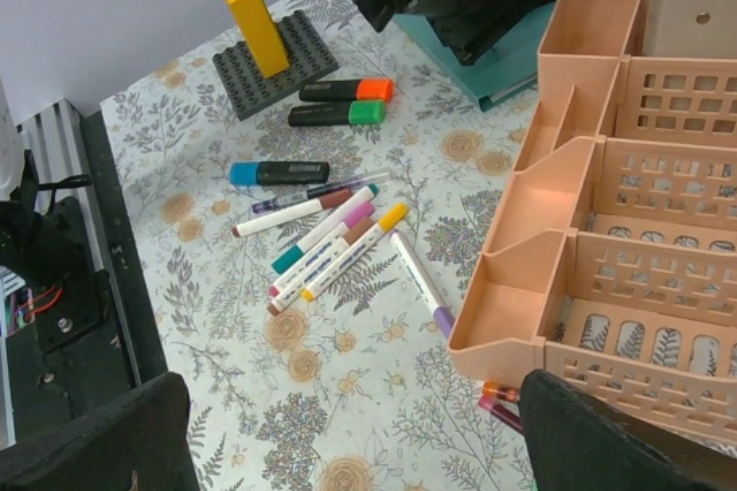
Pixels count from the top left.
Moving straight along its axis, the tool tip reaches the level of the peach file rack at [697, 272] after 17 cm.
